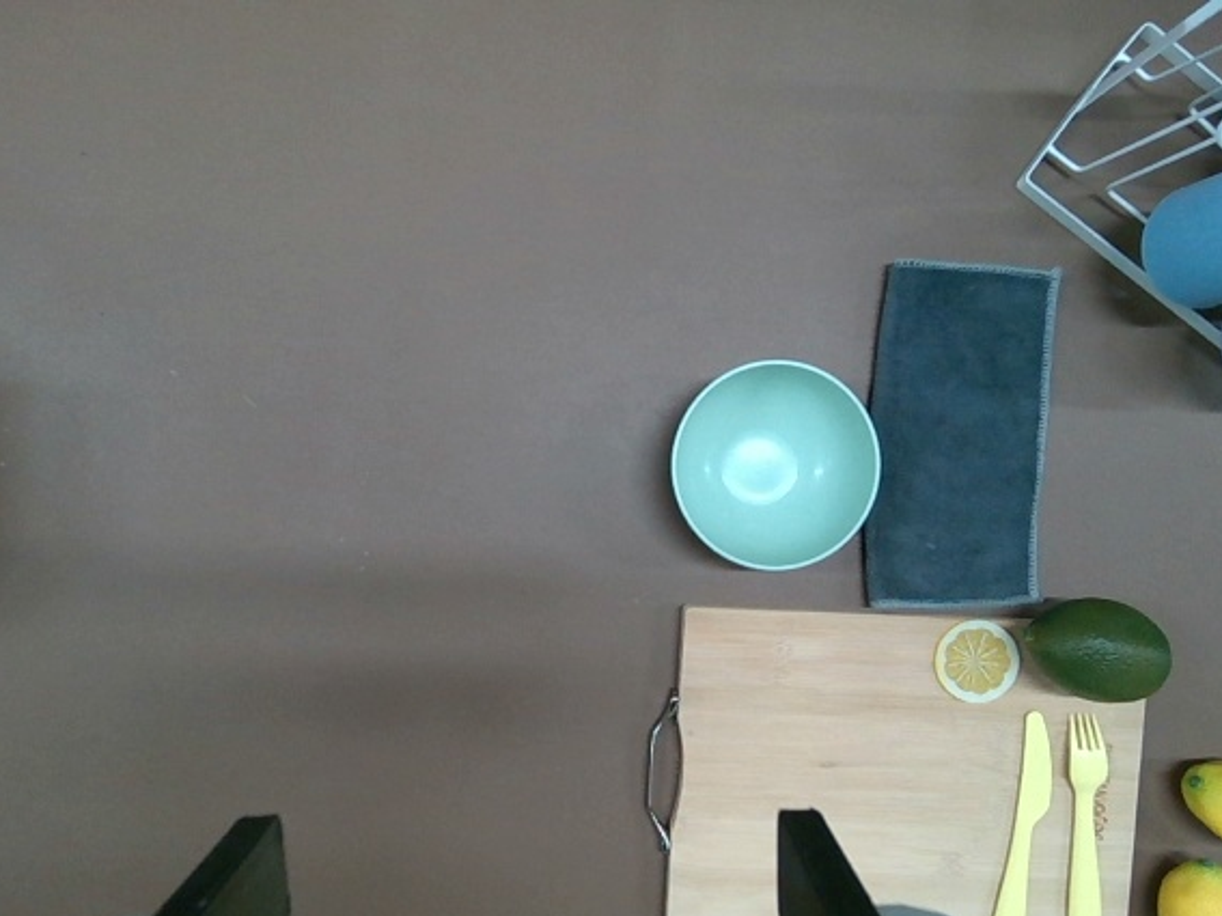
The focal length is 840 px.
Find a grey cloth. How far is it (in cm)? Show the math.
Pixel: (964, 345)
Edge pixels: (948, 609), (969, 267)
Size in pixels = sqrt((969 - 948)^2 + (609 - 267)^2) = 343 px
Real size ≈ 23.8 cm
Distance from the camera = focal length * real size / size in pixels = 840 * 23.8 / 343 = 58.3 cm
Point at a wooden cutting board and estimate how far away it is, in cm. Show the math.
Pixel: (811, 710)
Edge pixels: (682, 771), (1137, 790)
Size in pixels = sqrt((1137 - 682)^2 + (790 - 771)^2) = 455 px
Real size ≈ 32.3 cm
Distance from the camera = focal length * real size / size in pixels = 840 * 32.3 / 455 = 59.6 cm
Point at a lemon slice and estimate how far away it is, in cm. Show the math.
Pixel: (979, 656)
Edge pixels: (934, 660), (1018, 660)
Size in pixels = 1018 - 934 = 84 px
Real size ≈ 5.9 cm
Distance from the camera = focal length * real size / size in pixels = 840 * 5.9 / 84 = 59.0 cm
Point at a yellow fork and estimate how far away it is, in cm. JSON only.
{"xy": [1085, 731], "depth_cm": 57.9}
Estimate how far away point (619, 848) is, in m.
0.591
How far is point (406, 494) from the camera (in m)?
0.580
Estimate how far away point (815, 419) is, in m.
0.555
